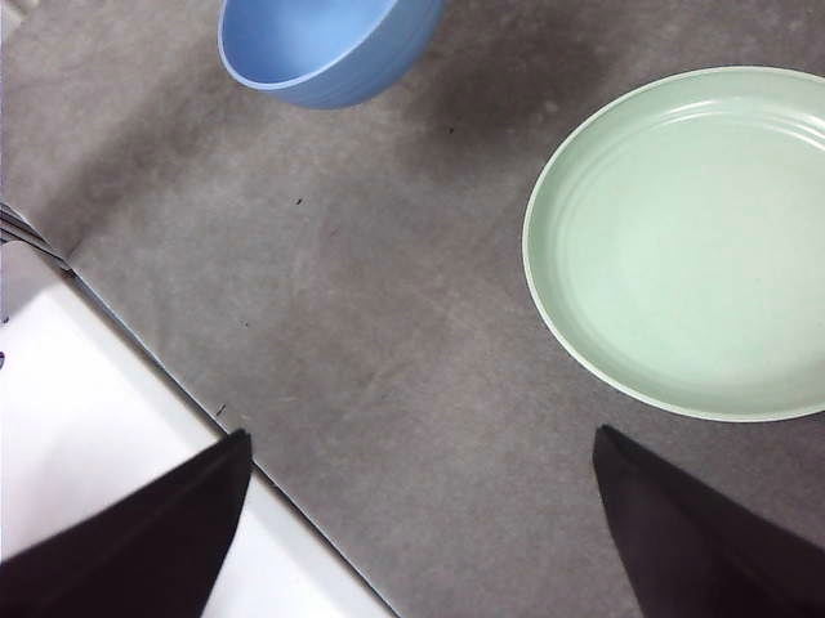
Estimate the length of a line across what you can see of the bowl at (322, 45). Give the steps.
Physical span ~ 10.9 cm
Edge pixels: (219, 54), (418, 54)
Span in pixels = 418 - 219 = 199 px
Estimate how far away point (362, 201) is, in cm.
40.8
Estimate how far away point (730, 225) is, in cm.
31.7
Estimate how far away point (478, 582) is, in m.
0.297
